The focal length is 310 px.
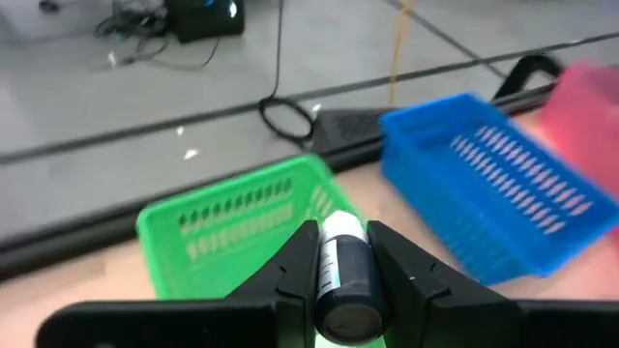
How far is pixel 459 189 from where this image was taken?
11.01 inches

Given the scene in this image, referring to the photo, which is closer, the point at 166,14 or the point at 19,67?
the point at 19,67

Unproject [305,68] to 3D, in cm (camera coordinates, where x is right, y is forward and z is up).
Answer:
(-4.3, 194.6, 67.8)

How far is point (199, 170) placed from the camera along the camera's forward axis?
1.294 meters

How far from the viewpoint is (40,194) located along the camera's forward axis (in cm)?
113.7

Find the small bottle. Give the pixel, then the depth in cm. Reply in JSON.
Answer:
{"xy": [340, 274], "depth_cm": 7.6}

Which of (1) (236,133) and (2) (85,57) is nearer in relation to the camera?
(1) (236,133)

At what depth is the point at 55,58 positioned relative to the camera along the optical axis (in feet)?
5.586

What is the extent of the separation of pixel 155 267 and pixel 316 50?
7.081ft

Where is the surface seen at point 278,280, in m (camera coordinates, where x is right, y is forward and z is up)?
(-0.007, 0.065, -0.021)

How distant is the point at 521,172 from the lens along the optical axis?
264 mm

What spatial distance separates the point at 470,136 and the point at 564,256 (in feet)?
0.476

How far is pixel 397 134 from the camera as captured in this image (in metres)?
0.237

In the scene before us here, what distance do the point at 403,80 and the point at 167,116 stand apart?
1.403 metres

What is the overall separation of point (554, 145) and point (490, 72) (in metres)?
2.219

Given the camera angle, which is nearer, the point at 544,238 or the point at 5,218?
the point at 544,238

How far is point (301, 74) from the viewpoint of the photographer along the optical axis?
6.204 feet

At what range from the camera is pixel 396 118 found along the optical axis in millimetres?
250
